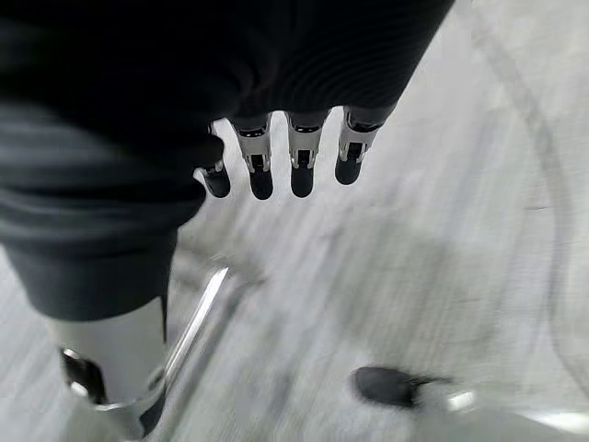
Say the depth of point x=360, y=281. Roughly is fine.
Around 24 in
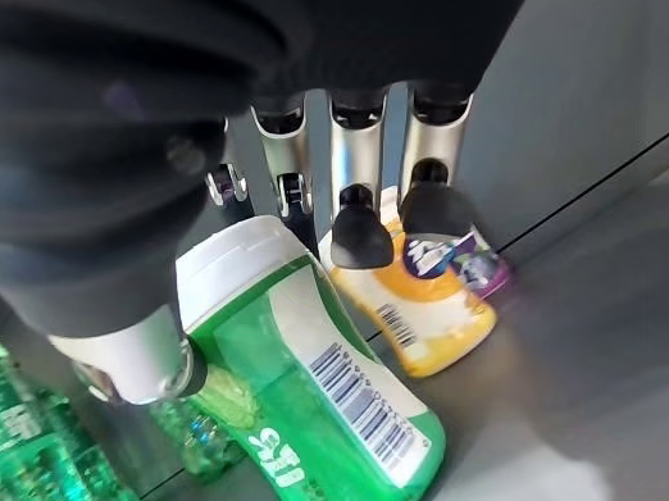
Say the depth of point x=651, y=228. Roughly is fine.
Around 8 in
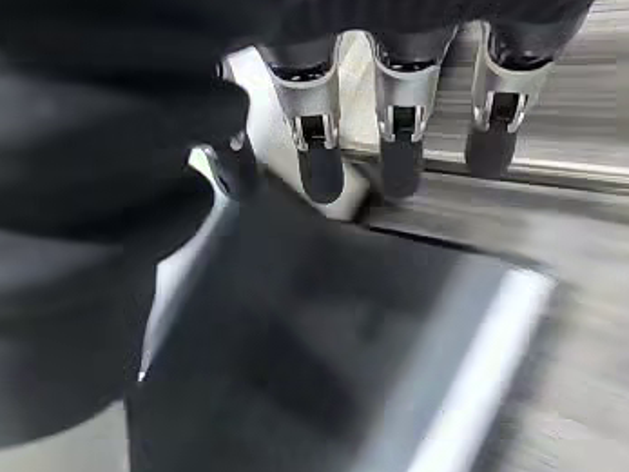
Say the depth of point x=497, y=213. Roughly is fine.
Around 30 in
